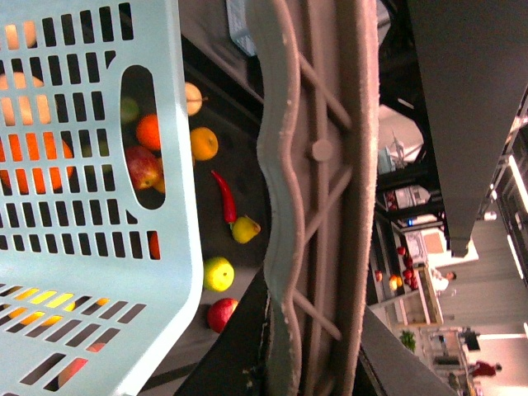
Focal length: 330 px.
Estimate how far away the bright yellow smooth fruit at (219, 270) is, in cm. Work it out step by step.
True span ≈ 7.7 cm
Opposite edges: (219, 256), (219, 291)
Apparent span = 291 - 256 = 35 px
Depth = focal length × true span / apparent span = 330 × 7.7 / 35 = 72.6 cm
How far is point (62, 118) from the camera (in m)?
0.25
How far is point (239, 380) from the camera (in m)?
0.06
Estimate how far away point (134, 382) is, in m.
0.18
